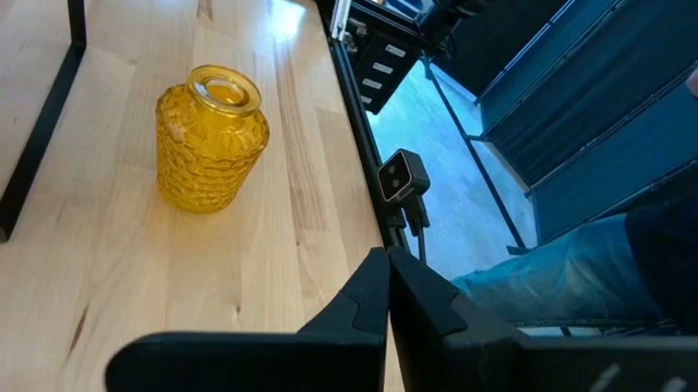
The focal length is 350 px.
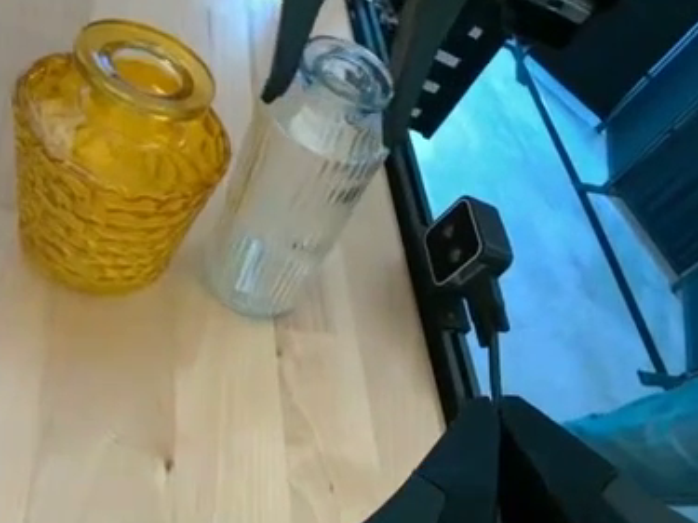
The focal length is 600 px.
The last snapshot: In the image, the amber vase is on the left.
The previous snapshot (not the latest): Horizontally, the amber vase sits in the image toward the left.
